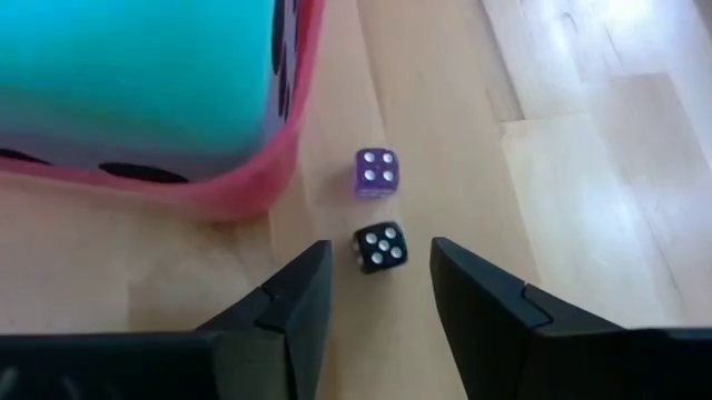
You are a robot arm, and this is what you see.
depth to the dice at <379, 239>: 10.8 centimetres
